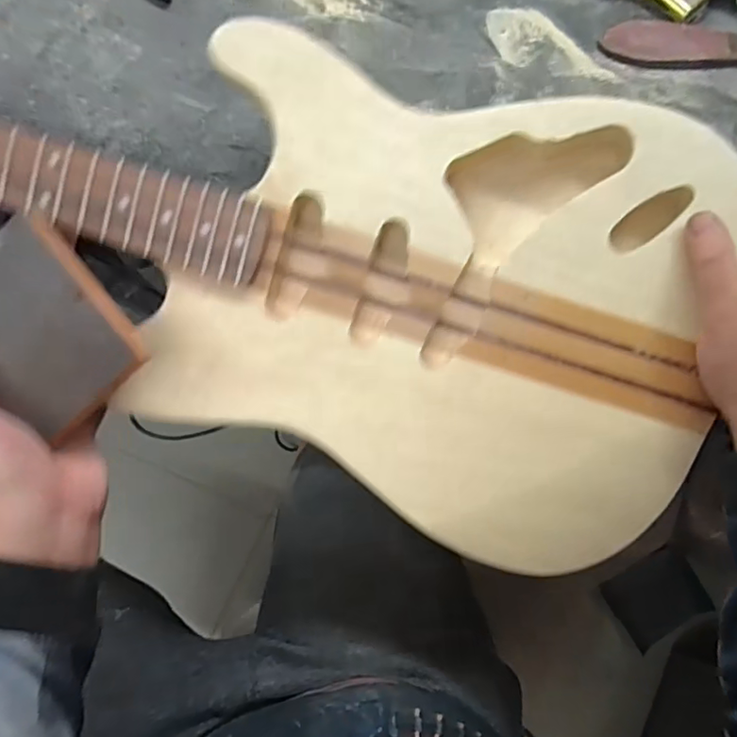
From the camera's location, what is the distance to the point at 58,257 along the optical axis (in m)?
0.373

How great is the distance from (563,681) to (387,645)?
2.976 feet

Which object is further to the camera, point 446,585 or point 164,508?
point 164,508

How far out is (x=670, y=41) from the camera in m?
0.479

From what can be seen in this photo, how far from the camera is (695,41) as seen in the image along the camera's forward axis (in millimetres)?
477

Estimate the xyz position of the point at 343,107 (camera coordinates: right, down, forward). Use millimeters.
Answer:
(-15, -165, 376)

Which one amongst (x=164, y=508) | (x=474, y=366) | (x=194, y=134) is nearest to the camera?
(x=474, y=366)

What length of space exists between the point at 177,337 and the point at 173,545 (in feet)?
3.333

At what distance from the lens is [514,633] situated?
121.9 centimetres

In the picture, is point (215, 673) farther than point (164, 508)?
No

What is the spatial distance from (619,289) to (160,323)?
314 millimetres

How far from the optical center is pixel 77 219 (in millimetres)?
407

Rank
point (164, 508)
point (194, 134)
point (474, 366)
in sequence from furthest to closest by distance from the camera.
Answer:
point (164, 508)
point (194, 134)
point (474, 366)

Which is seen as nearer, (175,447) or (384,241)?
(384,241)

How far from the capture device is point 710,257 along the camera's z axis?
0.331 m

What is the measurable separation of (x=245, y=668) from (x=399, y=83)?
0.529 meters

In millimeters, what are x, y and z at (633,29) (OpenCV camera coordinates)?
(229, -289, 488)

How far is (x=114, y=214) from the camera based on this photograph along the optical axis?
40.0 centimetres

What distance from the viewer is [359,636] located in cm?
48.9

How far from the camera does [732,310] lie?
0.318 meters

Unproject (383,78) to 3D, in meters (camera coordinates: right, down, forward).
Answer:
(0.015, -0.241, 0.493)

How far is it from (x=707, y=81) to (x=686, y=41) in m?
0.038

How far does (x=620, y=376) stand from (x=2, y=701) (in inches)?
16.14
